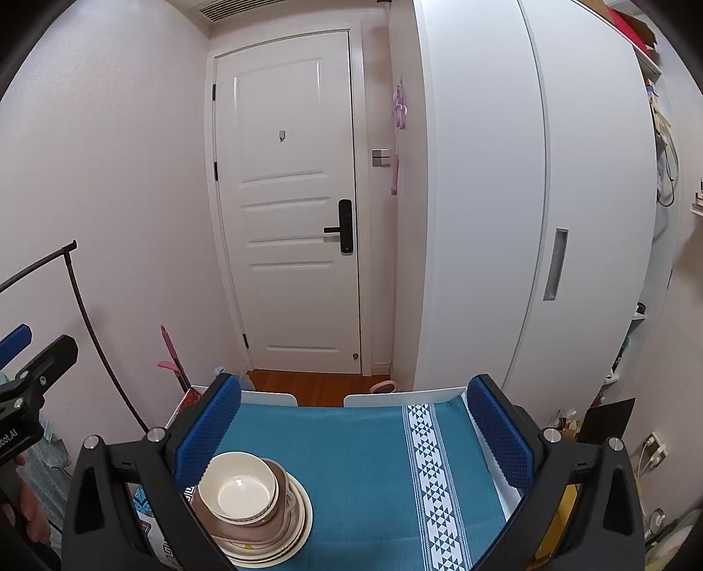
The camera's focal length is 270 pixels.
Report the point-to-point distance between the spot at pixel (x=351, y=428) and the spot at pixel (x=374, y=370). Report lengths in feet. Roughly is fine. approx. 4 ft
Depth estimate for the spot at pixel (x=229, y=308), please. Report lengths in feet. Roughly is fine. approx. 5 ft
Compared with the spot at pixel (x=424, y=150), is the spot at pixel (x=314, y=340) farther from the camera? yes
How far into the scene is the spot at pixel (x=283, y=169), counting from the camera in feet? Roughly is fine. approx. 4 ft
For this image, is the camera closer to the spot at pixel (x=374, y=370) or not, when compared with the spot at pixel (x=525, y=128)? no
